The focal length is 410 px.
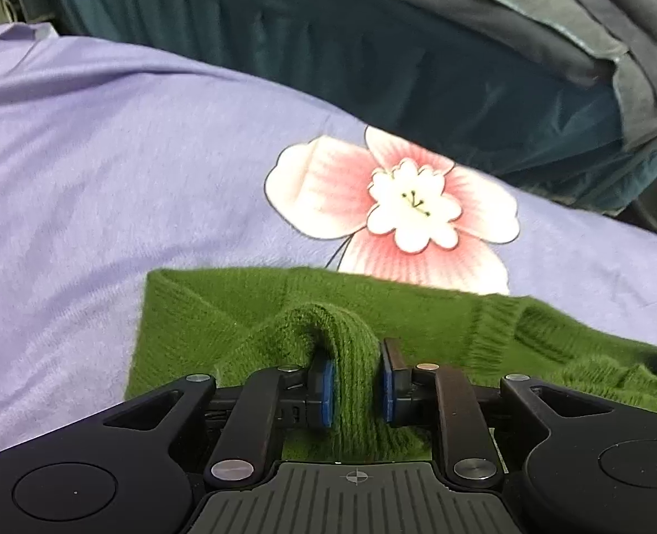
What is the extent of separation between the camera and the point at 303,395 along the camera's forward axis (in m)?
0.10

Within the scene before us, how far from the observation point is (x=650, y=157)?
47.6 centimetres

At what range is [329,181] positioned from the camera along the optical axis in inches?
9.19

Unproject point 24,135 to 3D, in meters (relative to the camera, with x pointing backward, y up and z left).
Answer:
(-0.195, 0.079, 0.191)

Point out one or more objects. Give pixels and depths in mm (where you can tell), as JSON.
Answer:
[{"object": "purple bedsheet", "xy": [34, 162], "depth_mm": 193}, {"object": "green knit garment", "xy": [238, 322]}]

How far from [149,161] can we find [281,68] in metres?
0.48

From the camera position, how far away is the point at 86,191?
197 mm

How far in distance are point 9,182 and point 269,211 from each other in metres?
0.16

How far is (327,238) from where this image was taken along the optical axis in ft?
0.72

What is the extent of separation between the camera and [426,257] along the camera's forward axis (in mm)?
230

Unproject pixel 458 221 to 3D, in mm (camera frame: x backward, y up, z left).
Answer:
(-245, 28, -80)

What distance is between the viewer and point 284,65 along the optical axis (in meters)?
0.61

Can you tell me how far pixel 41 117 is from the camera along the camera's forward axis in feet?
0.67

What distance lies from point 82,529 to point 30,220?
19.9cm

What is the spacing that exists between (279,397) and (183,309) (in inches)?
3.78

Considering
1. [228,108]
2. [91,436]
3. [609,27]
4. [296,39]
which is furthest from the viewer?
[296,39]

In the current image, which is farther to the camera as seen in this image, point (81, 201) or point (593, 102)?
point (593, 102)

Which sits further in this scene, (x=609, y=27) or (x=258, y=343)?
(x=609, y=27)
